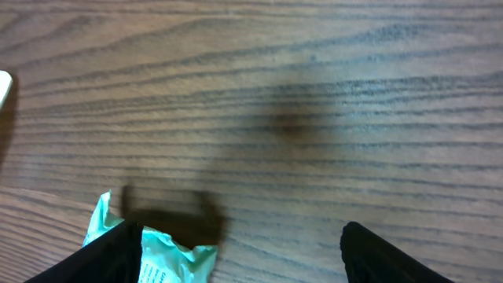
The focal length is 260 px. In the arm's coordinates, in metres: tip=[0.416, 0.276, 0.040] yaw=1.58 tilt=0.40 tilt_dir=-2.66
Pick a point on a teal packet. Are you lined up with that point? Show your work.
Teal packet: at (174, 263)
Spot straight below the gripper: (265, 198)
Gap right in the image: about -0.043 m
Gap up in the image: about -0.031 m
Image right, in the arm's axes = (cos(yaw), sin(yaw)) = (cos(1.58), sin(1.58)) = (-0.009, 1.000)
Image up, in the arm's axes = (-sin(yaw), cos(yaw)) = (-1.000, -0.009)
Move = gap right * image right + gap up * image up = -0.043 * (-0.009, 1.000) + (-0.031) * (-1.000, -0.009) = (0.031, -0.043) m
Goal = tip + move = (0.416, 0.276) + (0.031, -0.043) = (0.447, 0.233) m
Length of the move = sqrt(0.031^2 + (-0.043)^2) = 0.053 m
Lined up (within 0.02 m)? 0.053 >= 0.02, so no
